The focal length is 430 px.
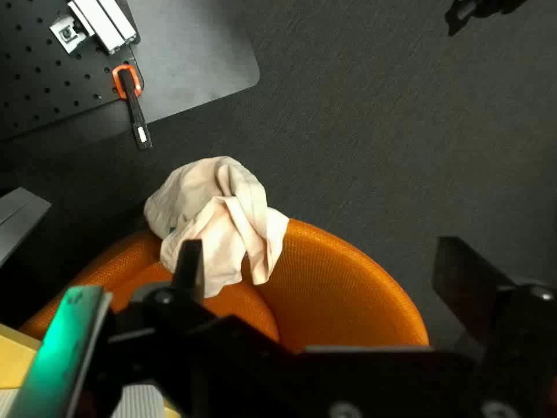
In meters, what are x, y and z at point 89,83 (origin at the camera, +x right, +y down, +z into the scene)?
(-0.257, -0.172, 0.562)

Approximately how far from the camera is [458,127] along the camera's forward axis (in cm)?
156.6

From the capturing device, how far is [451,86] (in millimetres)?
1518

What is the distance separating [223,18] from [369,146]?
965 mm

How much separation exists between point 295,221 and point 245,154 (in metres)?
0.775

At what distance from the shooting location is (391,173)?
5.017 feet

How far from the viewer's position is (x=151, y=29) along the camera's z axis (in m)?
0.569

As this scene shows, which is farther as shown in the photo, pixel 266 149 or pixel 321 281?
pixel 266 149

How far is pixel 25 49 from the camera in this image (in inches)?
21.17

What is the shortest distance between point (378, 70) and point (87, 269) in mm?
1105

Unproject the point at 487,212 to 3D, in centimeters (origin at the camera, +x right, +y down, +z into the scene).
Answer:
(79.6, 1.5, 170.0)

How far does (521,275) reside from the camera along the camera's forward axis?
1827 mm

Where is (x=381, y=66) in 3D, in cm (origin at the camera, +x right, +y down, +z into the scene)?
(33.4, -46.7, 142.5)

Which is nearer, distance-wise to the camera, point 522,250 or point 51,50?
point 51,50

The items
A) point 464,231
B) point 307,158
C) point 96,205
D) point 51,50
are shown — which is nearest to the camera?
point 51,50

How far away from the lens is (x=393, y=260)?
162.2 centimetres

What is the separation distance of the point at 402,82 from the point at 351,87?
0.613 feet

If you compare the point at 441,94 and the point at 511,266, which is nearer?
the point at 441,94

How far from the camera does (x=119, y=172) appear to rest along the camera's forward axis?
1.275 metres

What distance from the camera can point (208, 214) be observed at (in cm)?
53.7

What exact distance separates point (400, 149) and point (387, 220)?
0.836 feet

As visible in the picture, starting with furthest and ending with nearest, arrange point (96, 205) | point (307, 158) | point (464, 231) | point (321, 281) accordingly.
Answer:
1. point (464, 231)
2. point (307, 158)
3. point (96, 205)
4. point (321, 281)

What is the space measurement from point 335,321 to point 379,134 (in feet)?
2.858
